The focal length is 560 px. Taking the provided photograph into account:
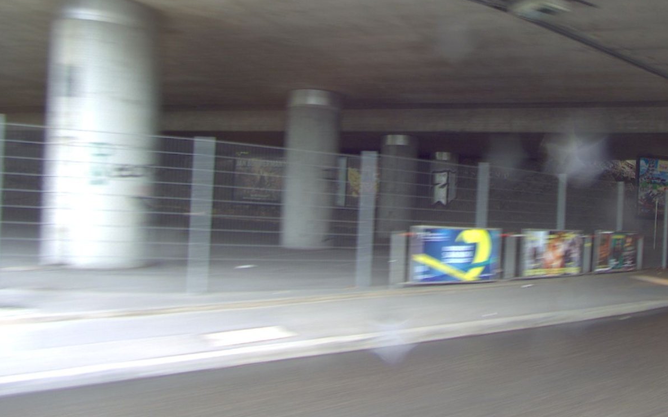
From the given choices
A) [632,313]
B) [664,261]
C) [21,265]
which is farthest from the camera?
[664,261]

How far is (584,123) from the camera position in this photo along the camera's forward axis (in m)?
19.1

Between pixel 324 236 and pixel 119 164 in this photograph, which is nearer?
pixel 119 164

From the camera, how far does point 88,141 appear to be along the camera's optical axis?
372 inches

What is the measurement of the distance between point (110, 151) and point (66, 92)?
43.3 inches

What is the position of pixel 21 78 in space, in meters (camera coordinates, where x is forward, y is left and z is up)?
(19.12, 9.91, 4.00)

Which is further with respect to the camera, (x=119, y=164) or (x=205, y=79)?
(x=205, y=79)

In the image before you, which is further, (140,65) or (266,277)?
(140,65)

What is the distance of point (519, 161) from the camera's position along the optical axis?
32414mm

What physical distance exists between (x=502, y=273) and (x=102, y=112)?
7.52 m

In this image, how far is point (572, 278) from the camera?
35.0 feet

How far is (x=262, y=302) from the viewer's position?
770cm

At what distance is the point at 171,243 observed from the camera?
14.9 metres

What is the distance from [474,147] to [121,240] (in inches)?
875

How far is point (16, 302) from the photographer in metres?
7.14

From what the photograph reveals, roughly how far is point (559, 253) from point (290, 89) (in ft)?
29.4

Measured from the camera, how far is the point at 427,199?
3038cm

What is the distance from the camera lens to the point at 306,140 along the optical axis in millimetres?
16198

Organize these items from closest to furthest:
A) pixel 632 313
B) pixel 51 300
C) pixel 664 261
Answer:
1. pixel 51 300
2. pixel 632 313
3. pixel 664 261

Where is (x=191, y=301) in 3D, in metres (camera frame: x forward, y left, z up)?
(7.39, 1.80, -1.14)

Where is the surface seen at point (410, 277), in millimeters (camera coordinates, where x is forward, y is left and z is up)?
(9057, -1270, -1091)

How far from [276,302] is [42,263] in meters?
4.00

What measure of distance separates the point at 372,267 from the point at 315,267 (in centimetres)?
110
